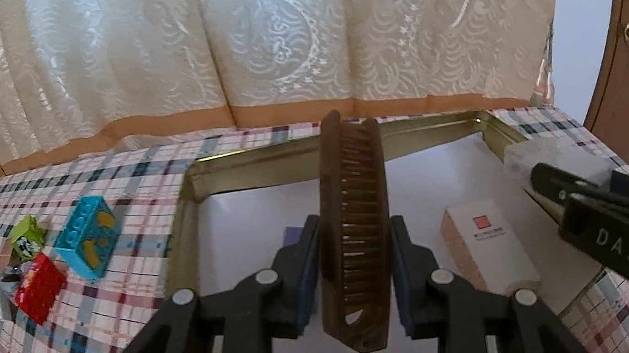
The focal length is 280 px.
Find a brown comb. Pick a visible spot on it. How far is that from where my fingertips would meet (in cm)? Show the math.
Where the fingertips would meet: at (353, 226), depth ~ 13.1 cm
Brown comb: at (353, 192), depth ~ 10.8 cm
Forward = object depth - fingertip depth = 10.8 - 13.1 = -2.3 cm
Right of the fingertips ~ 0.0 cm
Down from the fingertips ~ -2.0 cm
Total distance = sqrt(forward**2 + right**2 + down**2) = sqrt((-2.3)**2 + 0.0**2 + (-2.0)**2) = 3.0 cm
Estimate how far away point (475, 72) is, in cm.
33.7
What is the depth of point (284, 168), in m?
0.226
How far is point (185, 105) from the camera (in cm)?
28.7
